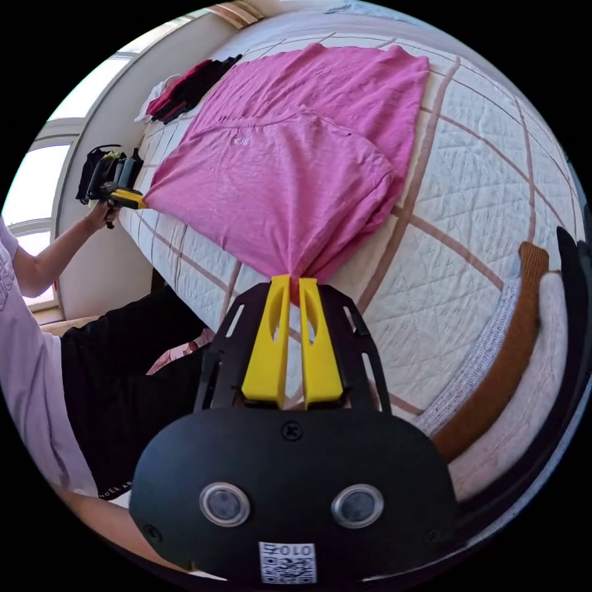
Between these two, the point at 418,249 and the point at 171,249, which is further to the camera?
the point at 171,249

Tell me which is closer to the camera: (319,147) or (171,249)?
(319,147)

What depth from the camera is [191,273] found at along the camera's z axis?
0.305m

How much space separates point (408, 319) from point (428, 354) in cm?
5.0

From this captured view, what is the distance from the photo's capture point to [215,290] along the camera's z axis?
0.920ft

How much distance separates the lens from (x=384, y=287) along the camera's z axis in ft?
0.560

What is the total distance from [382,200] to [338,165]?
64 mm

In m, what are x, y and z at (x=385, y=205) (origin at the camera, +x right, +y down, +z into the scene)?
(0.092, -0.103, 0.151)

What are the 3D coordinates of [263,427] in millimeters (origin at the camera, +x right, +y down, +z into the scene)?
(-11, 39, 45)

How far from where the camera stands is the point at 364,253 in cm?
17.4

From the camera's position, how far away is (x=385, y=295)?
6.76 inches

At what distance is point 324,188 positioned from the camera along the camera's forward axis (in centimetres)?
16.6

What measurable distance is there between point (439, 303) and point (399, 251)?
0.071 m

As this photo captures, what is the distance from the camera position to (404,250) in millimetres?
157

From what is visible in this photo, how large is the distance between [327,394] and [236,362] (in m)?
0.040

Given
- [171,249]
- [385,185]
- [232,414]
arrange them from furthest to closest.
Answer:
[171,249] > [385,185] > [232,414]

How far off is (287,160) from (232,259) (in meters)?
0.162

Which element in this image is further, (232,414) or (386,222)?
(386,222)

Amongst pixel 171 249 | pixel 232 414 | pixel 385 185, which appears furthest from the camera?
pixel 171 249

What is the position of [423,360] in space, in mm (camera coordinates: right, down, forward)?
(145, 66, 160)

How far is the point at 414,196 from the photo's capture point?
14.1cm

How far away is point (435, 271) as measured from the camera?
14.6 centimetres

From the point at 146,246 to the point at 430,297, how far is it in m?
0.694
